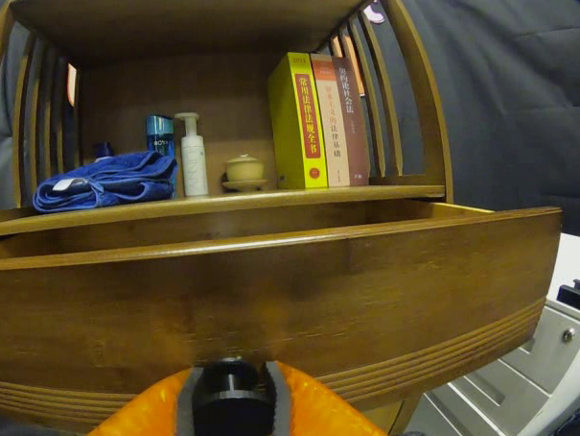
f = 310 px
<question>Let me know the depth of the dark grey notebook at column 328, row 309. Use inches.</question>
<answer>Not found</answer>
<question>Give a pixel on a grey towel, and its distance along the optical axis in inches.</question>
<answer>Not found</answer>
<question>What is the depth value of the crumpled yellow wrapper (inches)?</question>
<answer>Not in the image</answer>
